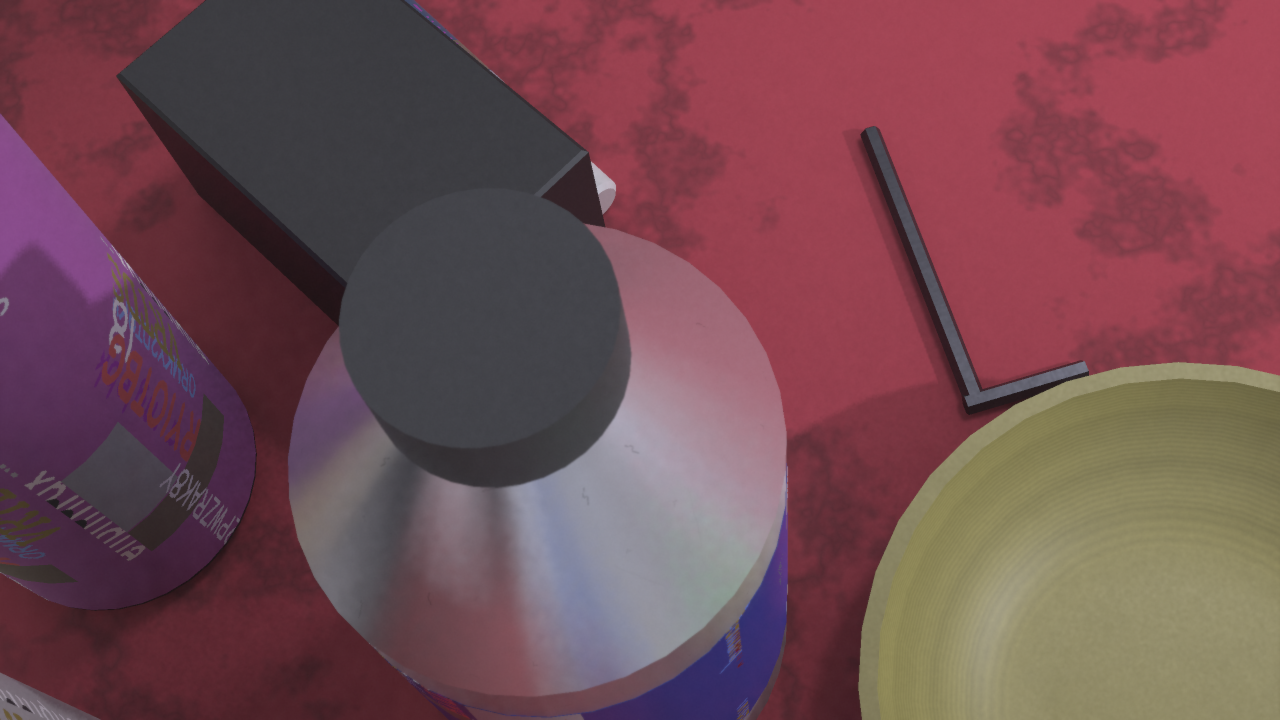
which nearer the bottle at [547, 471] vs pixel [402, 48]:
the bottle at [547, 471]
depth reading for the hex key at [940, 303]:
312 millimeters
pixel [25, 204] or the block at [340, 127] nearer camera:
pixel [25, 204]
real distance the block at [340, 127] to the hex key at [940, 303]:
116 millimeters
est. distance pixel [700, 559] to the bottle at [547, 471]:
28 millimeters
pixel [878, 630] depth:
267 millimeters
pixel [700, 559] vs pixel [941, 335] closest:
pixel [700, 559]
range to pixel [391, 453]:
187 millimeters
